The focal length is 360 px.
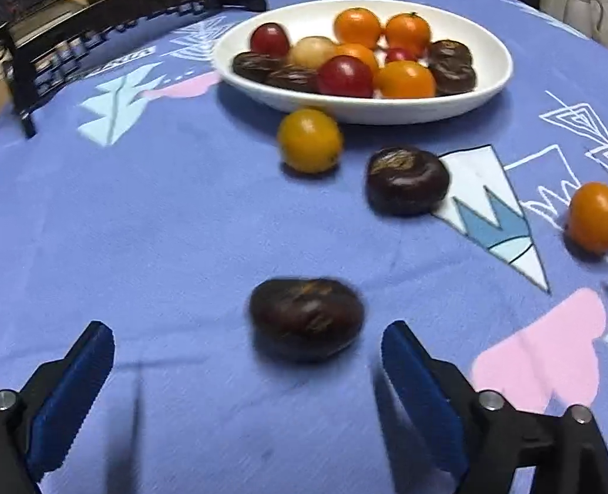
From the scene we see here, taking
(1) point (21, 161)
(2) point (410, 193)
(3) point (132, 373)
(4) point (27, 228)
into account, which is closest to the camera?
(3) point (132, 373)

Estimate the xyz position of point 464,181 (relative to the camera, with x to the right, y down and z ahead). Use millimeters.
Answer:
(96, -37, 195)

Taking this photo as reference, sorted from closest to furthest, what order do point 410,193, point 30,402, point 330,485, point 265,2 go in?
point 30,402 → point 330,485 → point 410,193 → point 265,2

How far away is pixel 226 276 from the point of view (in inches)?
6.64

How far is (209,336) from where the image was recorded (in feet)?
0.490

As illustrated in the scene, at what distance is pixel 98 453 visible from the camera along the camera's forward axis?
114mm

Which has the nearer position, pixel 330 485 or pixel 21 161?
pixel 330 485

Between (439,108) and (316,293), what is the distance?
0.456 feet

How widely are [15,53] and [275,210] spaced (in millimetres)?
406

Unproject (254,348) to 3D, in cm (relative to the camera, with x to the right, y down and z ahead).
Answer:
(-2.0, 4.2, 14.5)

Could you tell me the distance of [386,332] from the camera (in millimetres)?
116

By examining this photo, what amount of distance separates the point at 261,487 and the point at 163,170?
0.655 feet

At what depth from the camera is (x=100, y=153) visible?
9.99 inches

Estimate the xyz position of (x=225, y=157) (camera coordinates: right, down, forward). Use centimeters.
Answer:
(-5.1, -5.8, 22.6)

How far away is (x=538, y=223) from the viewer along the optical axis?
171 mm

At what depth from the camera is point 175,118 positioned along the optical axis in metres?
0.266

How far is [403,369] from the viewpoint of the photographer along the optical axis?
0.103 metres

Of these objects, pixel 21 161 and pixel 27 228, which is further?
pixel 21 161

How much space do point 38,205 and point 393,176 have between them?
0.251 m

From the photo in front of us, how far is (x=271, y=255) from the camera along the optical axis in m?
0.175

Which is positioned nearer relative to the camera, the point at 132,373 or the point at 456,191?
the point at 132,373

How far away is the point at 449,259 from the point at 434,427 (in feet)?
0.325

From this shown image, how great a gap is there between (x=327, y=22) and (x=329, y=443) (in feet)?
1.267
